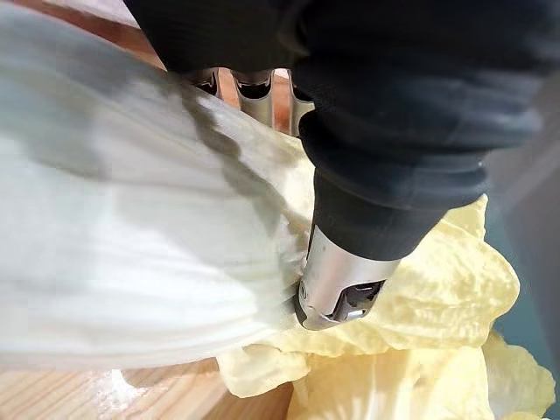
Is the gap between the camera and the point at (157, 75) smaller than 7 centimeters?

Nope

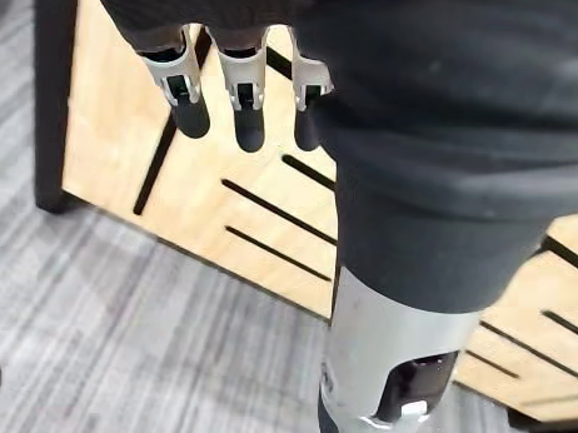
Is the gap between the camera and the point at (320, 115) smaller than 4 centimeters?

Nope

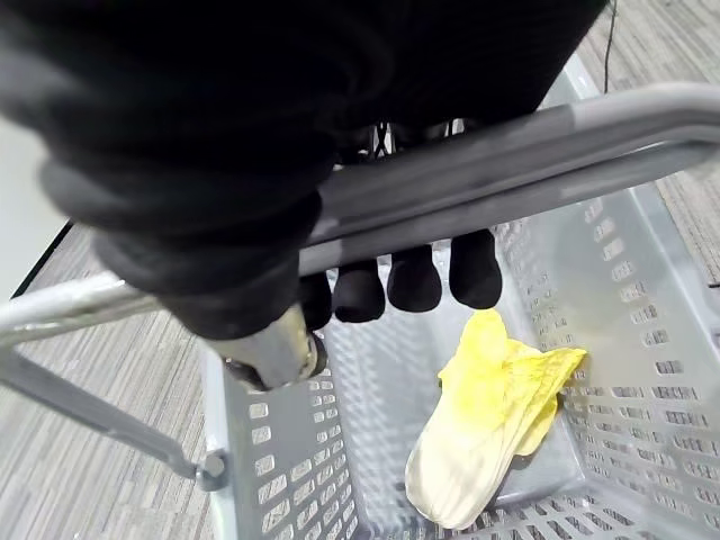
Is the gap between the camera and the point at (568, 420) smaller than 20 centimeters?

Nope

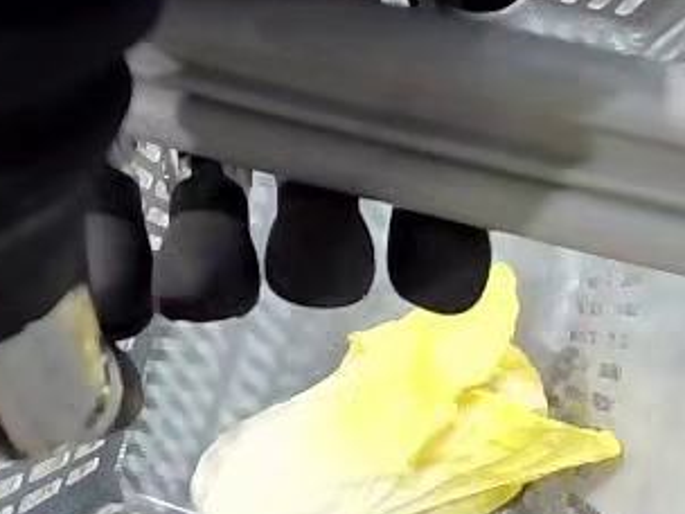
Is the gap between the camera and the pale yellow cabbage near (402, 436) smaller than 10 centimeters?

Nope

